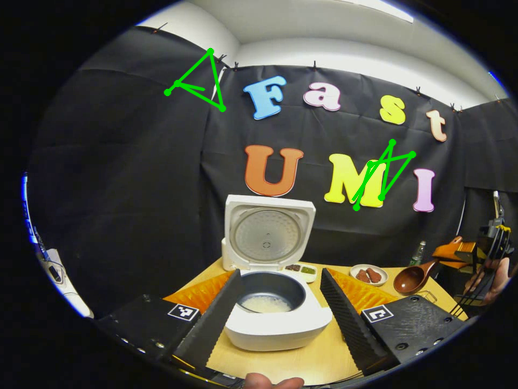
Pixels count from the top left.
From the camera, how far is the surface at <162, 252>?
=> 74.7cm
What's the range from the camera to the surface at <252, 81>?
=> 86.6cm
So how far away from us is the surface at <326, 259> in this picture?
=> 83.2cm
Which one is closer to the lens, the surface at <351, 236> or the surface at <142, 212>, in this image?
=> The surface at <142, 212>
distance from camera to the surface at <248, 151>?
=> 90.3cm
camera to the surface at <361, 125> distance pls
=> 73.8cm
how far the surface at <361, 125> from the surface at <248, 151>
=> 63.4cm
